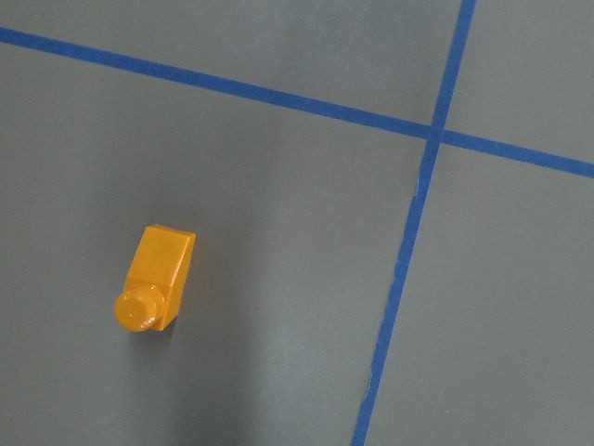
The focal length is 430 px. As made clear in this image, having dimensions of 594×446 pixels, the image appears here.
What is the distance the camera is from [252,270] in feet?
1.05

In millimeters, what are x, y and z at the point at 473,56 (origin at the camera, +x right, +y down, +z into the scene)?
(126, -118, 307)

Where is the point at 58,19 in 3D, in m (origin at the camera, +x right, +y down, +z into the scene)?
(-0.170, -0.143, 0.303)

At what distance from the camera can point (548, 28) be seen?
0.31m

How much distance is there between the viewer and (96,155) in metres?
0.31

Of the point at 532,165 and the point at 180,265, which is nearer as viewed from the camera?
the point at 180,265

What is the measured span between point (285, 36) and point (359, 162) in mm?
103

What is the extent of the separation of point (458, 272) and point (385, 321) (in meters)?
0.07

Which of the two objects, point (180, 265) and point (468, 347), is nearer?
point (180, 265)

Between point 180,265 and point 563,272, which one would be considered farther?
point 563,272

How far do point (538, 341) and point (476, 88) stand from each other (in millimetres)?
195

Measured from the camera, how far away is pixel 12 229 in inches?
12.39

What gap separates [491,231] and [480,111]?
0.09m

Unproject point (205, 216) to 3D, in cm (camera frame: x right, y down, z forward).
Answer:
(-6.8, -0.4, 31.5)

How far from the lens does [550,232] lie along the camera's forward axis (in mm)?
318

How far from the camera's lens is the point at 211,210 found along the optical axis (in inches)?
12.39

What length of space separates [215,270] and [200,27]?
175mm

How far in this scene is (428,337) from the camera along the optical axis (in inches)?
12.76

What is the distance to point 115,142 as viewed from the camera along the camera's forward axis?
310 millimetres

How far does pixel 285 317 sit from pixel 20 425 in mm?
220

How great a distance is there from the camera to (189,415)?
32.8cm
